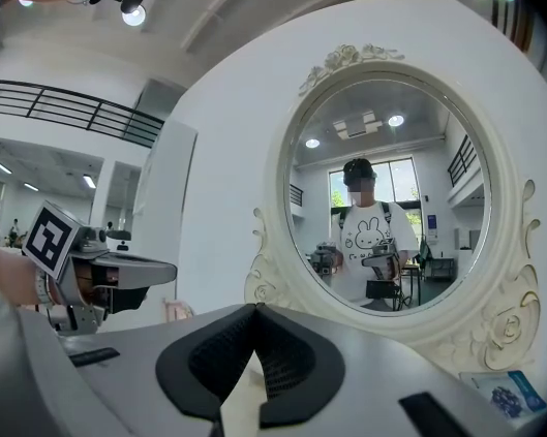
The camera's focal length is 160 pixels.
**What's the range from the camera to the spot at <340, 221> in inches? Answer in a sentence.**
It's 13.0 inches away.

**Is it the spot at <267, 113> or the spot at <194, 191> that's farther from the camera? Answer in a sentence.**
The spot at <194, 191> is farther.

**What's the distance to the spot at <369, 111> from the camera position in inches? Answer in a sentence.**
That's 12.3 inches.

